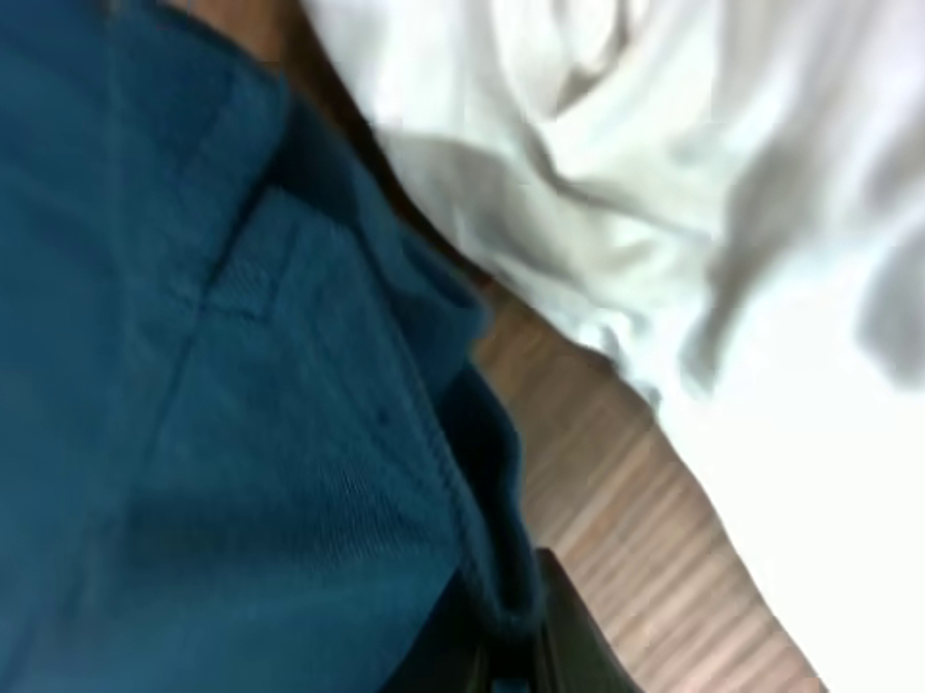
Distance from the fingertips to the white garment at pixel (798, 193): 0.08 m.
